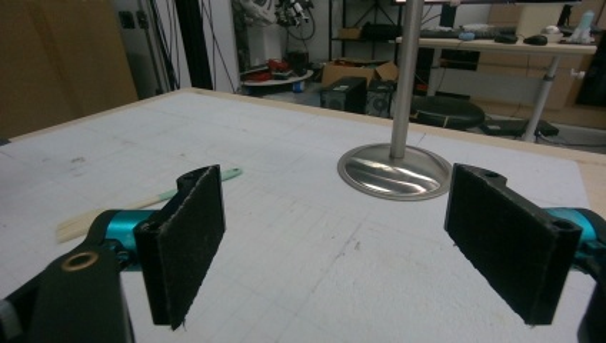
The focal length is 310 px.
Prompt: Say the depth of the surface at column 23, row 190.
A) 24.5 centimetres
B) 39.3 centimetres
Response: B

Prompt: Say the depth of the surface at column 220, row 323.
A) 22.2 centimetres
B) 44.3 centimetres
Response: A

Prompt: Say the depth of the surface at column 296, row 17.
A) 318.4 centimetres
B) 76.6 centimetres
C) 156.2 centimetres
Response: A

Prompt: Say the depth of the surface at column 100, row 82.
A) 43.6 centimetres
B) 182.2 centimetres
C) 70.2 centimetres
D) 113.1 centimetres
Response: B

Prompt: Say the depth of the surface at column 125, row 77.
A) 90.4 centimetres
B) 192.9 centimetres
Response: B

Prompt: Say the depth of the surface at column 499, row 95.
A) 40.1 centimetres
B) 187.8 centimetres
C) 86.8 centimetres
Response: B

